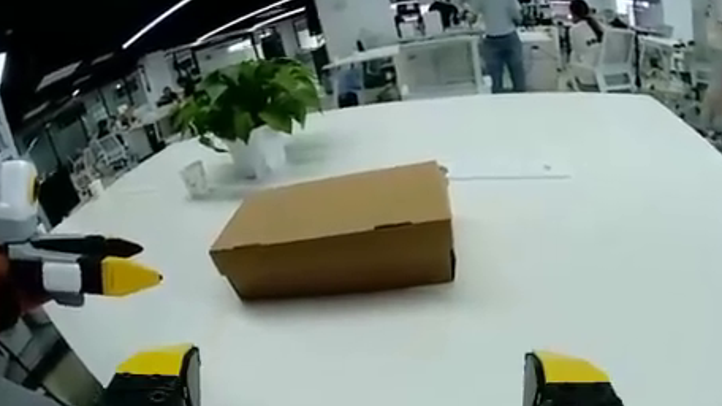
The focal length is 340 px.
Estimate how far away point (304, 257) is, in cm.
38.2
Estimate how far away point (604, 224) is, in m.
0.38
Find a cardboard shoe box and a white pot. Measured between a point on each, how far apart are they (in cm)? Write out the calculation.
Cardboard shoe box: at (372, 230), depth ≈ 35.3 cm
White pot: at (257, 156), depth ≈ 80.9 cm
Gap in the image plane ≈ 30.6 cm
Depth gap = 80.9 - 35.3 = 45.6 cm
Distance = √(gap in the image plane² + depth gap²) = √(30.6² + 45.6²) = 54.9 cm
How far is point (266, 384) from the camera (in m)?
0.30
